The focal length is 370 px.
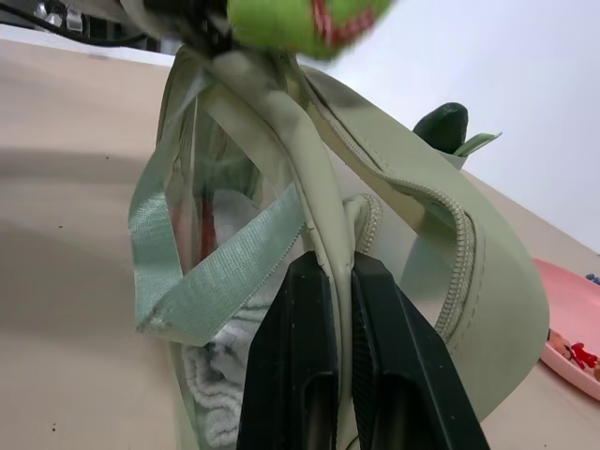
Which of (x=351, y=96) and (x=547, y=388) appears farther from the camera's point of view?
(x=547, y=388)

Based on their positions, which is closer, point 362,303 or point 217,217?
point 362,303

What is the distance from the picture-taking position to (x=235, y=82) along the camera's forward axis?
133 millimetres

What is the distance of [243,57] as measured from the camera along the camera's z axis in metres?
0.133

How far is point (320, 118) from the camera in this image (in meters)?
0.130

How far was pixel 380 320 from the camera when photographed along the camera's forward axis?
68mm

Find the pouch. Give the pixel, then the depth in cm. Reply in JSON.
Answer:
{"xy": [319, 216], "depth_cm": 8.9}

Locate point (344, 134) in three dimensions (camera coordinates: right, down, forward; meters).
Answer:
(0.016, -0.030, 0.123)

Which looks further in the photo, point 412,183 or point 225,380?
point 225,380

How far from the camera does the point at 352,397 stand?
7.3 cm

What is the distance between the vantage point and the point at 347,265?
81mm

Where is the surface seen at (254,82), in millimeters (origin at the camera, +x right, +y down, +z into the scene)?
(-14, -49, 127)

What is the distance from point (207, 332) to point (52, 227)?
0.224 meters

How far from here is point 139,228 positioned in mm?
159

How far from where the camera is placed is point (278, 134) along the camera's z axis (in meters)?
0.113

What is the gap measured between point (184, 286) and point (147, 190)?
9.0cm

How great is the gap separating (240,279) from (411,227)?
0.050 m

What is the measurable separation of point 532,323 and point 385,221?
44 mm
